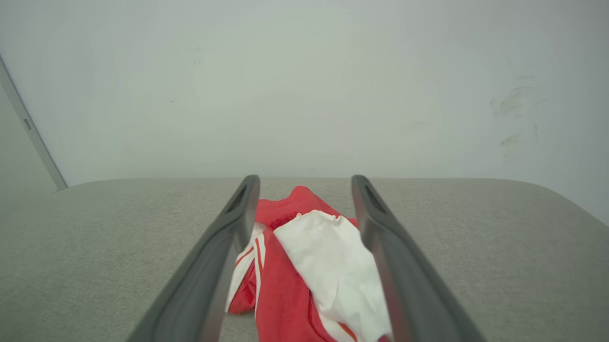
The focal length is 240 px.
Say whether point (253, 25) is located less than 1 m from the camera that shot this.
Yes

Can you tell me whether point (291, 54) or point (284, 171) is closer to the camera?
Point (291, 54)

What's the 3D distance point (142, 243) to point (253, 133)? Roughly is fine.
0.39 m

